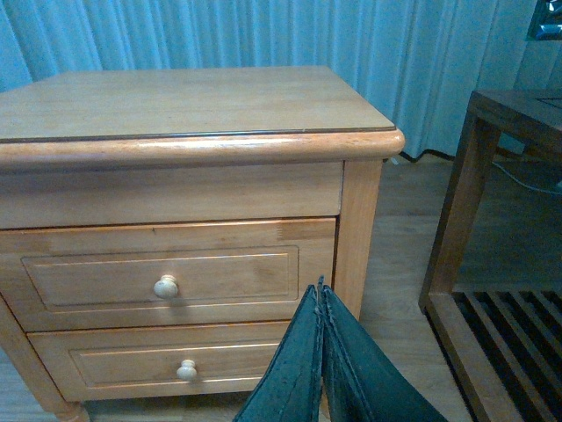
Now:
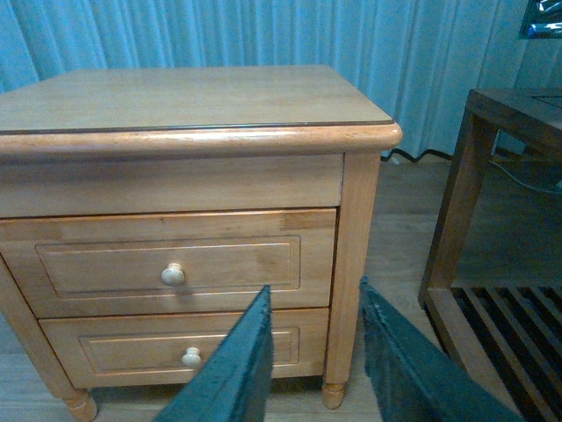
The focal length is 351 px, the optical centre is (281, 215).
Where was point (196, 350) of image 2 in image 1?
[191, 362]
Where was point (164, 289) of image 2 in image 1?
[157, 301]
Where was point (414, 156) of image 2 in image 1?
[413, 156]
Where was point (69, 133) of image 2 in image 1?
[54, 141]
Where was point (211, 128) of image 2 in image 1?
[204, 136]
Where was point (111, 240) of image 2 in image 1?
[101, 252]
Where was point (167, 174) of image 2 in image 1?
[158, 183]
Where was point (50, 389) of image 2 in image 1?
[40, 403]
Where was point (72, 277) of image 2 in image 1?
[61, 289]
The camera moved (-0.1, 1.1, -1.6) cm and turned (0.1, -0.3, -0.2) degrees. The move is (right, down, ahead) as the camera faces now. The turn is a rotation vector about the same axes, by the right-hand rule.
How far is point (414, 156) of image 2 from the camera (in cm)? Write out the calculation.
Same point in image 1: (413, 156)
Lens distortion: small
Without the rotation = (413, 156) rotated by (-0.1, 0.3, 0.2) degrees = (415, 157)
Parallax in x = 415 - 414 = 1 px, too small to triangulate
Depth by eye: about 163.5 cm
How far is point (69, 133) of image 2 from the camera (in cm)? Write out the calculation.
Same point in image 1: (54, 141)
Lens distortion: small
Without the rotation = (54, 141) rotated by (-0.1, 0.3, 0.2) degrees = (57, 141)
Parallax in x = 57 - 69 = -12 px
Pixels from centre = 57 - 281 = -224 px
Depth = (focal length * move right - pixels from centre * move ahead) / parallax = (351 * (-0.1) - (-224) * (-1.6)) / (-12) = (-35.1 - 358.4) / (-12) = -393.5 / (-12) = 32.8 cm
